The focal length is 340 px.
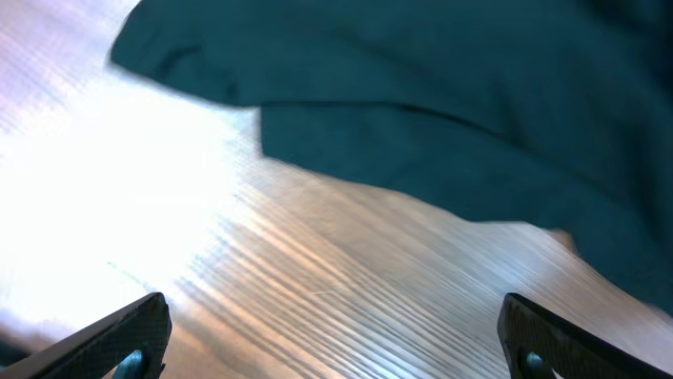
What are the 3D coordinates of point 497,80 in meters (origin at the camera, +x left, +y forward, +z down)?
(-0.120, 0.254, -0.082)

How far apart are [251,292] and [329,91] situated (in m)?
0.174

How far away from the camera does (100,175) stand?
26.5 cm

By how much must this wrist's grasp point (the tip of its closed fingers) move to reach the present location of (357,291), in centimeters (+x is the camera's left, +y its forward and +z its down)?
(-1.7, 19.0, 5.0)

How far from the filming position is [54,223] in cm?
27.2

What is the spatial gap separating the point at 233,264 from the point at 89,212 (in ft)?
0.399

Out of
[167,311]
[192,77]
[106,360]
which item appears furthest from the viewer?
[192,77]

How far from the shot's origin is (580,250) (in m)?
0.278

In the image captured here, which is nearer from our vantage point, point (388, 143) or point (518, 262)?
point (388, 143)

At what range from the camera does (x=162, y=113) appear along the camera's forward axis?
258mm

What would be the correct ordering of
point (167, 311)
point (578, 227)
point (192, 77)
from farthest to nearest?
1. point (578, 227)
2. point (192, 77)
3. point (167, 311)

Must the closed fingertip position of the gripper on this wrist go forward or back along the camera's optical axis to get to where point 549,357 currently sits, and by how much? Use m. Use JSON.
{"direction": "back", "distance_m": 0.021}

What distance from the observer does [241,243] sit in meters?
0.277

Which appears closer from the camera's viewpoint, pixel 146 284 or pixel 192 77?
pixel 192 77

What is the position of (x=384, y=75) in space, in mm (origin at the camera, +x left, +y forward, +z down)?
(-35, 251, -84)

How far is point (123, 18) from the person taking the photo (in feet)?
0.804

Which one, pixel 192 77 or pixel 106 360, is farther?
pixel 192 77

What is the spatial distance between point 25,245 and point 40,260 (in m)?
0.016

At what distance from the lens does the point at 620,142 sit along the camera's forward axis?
261 millimetres

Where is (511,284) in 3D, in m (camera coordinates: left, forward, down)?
(-0.146, 0.285, 0.079)

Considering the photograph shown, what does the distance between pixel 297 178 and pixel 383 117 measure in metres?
0.081

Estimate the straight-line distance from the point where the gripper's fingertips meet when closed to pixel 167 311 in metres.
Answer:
0.046

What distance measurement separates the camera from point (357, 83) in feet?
0.825

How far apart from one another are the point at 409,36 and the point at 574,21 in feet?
0.397

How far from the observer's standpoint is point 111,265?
279 millimetres

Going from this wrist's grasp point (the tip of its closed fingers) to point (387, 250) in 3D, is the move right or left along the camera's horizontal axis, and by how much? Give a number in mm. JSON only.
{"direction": "right", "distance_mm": 42}

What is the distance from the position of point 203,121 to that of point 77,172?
0.357ft
